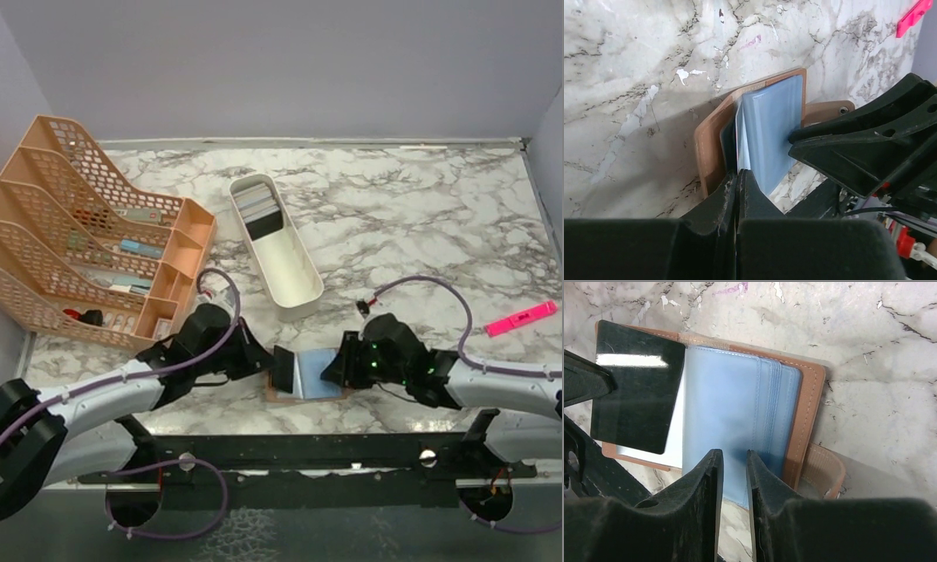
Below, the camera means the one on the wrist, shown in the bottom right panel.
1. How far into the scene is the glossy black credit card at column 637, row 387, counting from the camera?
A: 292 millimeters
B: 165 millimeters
B
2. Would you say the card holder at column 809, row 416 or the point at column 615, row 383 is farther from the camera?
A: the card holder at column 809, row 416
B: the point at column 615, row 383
B
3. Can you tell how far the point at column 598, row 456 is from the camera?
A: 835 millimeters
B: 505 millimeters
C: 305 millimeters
C
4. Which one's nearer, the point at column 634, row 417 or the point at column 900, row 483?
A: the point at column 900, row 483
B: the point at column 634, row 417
A
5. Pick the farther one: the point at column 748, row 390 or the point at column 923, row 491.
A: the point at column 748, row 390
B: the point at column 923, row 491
A
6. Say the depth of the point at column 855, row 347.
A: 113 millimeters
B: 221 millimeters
A
